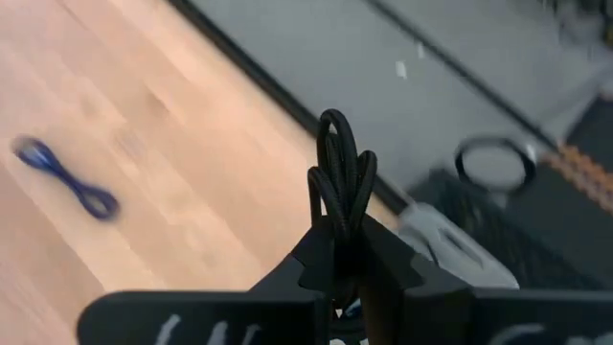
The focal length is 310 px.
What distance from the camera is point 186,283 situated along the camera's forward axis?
34.6 centimetres

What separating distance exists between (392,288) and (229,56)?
43.6cm

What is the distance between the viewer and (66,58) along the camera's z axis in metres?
0.42

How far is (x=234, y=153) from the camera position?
1.315 ft

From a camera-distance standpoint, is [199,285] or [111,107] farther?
[111,107]

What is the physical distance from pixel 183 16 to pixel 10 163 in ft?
0.96

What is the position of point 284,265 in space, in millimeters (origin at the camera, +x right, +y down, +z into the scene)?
(-5, 20, 69)

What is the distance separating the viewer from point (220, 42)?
0.43 meters

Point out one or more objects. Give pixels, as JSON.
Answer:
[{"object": "bundled black cable", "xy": [341, 187]}]

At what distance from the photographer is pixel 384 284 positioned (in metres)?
0.07

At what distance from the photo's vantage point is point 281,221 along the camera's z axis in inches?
14.87

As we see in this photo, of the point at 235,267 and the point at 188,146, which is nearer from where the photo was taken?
the point at 235,267

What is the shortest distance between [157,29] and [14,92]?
0.20 metres

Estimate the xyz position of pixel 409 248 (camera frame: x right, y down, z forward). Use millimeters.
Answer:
(25, 19, 77)

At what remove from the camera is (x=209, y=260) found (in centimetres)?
35.6

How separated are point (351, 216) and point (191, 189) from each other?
12.85 inches

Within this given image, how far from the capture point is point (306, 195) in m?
0.39

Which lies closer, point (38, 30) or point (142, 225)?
point (142, 225)
